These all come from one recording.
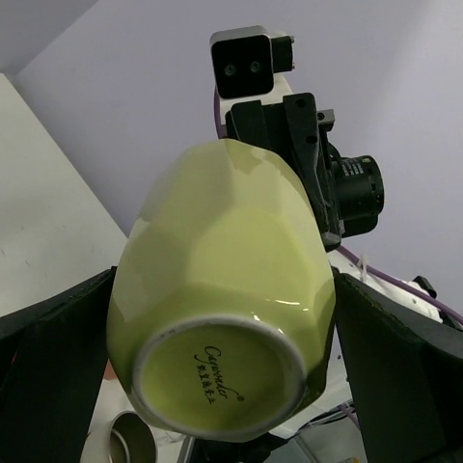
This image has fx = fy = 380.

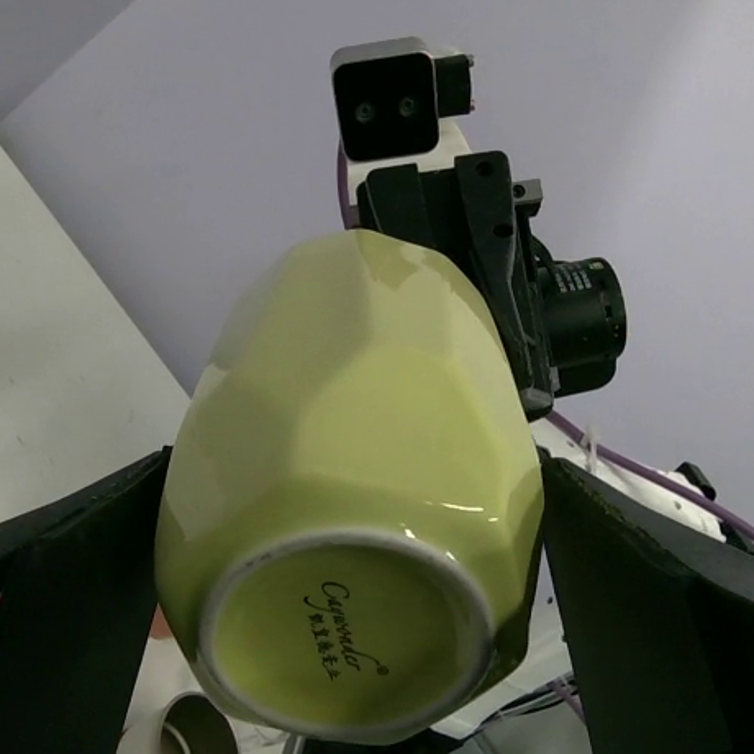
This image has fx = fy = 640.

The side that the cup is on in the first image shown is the left.
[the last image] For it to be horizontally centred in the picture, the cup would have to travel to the right.
